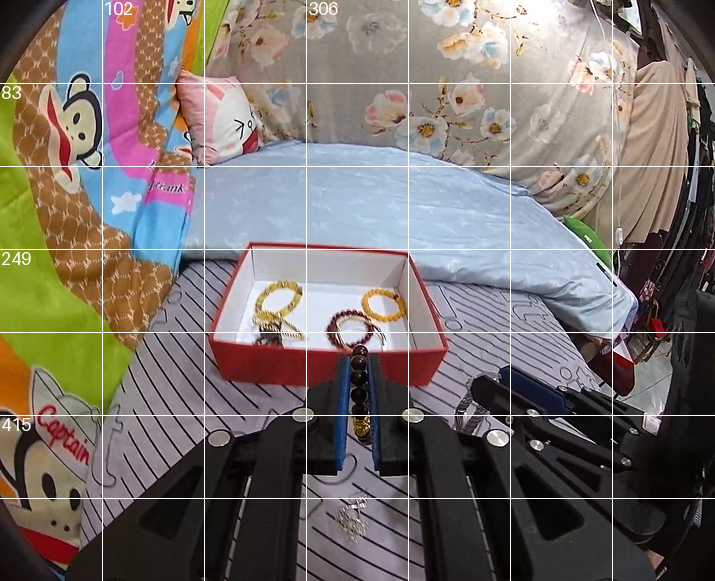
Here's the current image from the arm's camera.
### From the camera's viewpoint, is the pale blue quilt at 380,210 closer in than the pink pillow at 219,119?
yes

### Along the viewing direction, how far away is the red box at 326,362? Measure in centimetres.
Approximately 24.5cm.

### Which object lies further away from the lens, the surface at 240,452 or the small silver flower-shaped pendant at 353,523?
The small silver flower-shaped pendant at 353,523 is further.

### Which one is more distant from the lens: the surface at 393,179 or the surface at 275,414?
The farther one is the surface at 393,179.

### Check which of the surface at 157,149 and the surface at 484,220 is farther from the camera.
Looks like the surface at 484,220.

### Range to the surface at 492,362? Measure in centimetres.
Around 32.9cm.

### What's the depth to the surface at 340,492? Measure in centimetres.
Roughly 19.0cm from the viewpoint.

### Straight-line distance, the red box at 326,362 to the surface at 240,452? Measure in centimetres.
It comes to 18.0cm.

